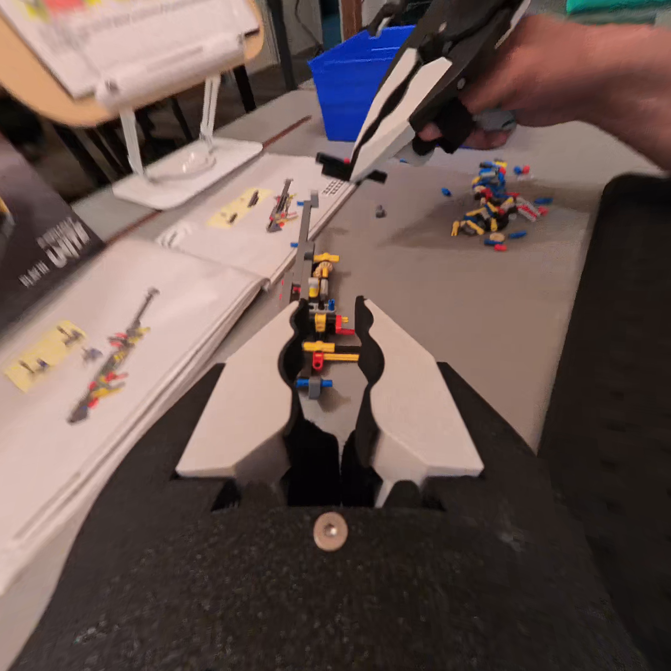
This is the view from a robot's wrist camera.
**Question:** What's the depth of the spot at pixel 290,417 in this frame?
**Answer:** 7.5 centimeters

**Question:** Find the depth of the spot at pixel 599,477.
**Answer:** 14.2 centimeters

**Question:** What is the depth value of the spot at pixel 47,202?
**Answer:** 31.0 centimeters

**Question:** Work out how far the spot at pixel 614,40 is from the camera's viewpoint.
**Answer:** 19.5 centimeters

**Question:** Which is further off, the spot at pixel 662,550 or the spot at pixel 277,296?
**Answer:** the spot at pixel 277,296

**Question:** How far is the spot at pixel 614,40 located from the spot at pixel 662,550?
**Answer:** 31.1 centimeters

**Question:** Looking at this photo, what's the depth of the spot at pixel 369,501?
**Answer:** 16.4 centimeters

